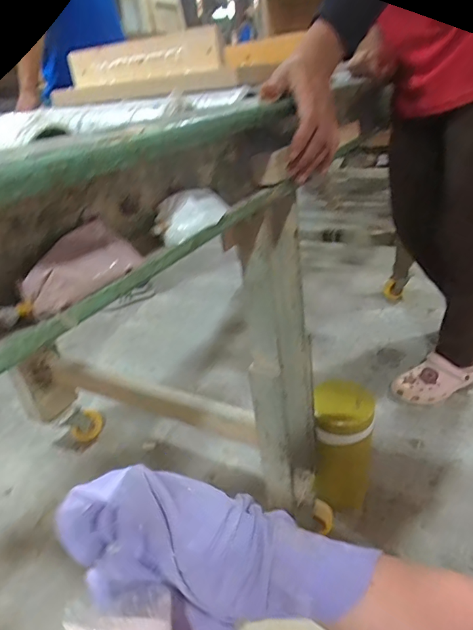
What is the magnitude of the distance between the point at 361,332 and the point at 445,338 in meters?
0.276

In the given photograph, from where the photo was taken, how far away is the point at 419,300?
4.747 ft

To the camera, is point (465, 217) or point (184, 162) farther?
point (465, 217)

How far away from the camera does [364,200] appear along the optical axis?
2.504 metres

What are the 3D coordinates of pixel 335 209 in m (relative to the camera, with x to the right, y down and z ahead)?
(0.597, -0.633, 2.580)

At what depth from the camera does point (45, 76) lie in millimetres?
1251

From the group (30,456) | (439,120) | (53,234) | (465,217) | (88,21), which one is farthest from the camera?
(88,21)

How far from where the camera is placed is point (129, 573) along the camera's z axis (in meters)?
0.316

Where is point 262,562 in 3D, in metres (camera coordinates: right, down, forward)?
(0.018, 0.174, 0.301)

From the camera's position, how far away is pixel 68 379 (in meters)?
0.953

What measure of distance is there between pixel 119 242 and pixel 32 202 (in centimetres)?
6.1

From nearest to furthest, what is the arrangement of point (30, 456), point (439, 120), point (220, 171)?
point (220, 171) → point (439, 120) → point (30, 456)

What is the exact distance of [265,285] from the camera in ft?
1.752

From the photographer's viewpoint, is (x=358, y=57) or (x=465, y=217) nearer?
(x=358, y=57)

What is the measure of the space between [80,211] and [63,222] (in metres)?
0.016

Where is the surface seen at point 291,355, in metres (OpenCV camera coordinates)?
(0.084, 0.063, 0.655)

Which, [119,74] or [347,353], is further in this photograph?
[347,353]

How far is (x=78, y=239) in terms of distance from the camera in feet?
0.952

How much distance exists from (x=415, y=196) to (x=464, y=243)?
0.683 feet

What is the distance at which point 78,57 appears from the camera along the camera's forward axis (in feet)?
2.396

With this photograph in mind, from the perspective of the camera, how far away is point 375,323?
1380 millimetres

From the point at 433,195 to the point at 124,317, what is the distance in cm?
111.9

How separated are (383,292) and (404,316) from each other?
0.130 metres
